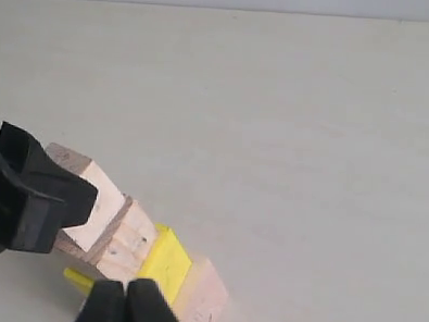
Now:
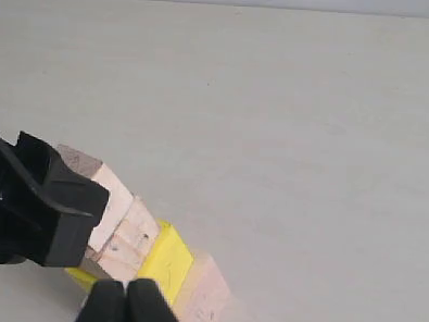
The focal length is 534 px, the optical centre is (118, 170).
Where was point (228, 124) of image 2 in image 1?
[226, 126]
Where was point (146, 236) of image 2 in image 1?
[144, 240]
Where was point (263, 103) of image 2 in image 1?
[260, 106]
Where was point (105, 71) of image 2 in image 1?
[103, 73]
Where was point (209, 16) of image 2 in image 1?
[206, 18]
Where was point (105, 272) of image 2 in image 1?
[103, 274]
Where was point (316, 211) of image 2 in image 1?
[314, 213]
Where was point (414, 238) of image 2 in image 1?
[411, 241]
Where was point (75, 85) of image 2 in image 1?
[72, 87]
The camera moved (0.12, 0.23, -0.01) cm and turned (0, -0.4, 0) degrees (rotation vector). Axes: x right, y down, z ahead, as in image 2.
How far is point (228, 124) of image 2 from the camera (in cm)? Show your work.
Match in image 1: (226, 126)
Lens distortion: small
Without the rotation = (226, 126) rotated by (0, 0.4, 0) degrees = (230, 126)
Disparity in x = 230 − 228 = 2 px, too small to triangulate
Estimated depth ≈ 57.8 cm
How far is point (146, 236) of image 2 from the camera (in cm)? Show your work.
Match in image 1: (144, 240)
Lens distortion: small
Without the rotation = (144, 240) rotated by (0, 0.4, 0) degrees = (148, 240)
Disparity in y = 240 − 236 = 4 px, too small to triangulate
Estimated depth ≈ 35.3 cm
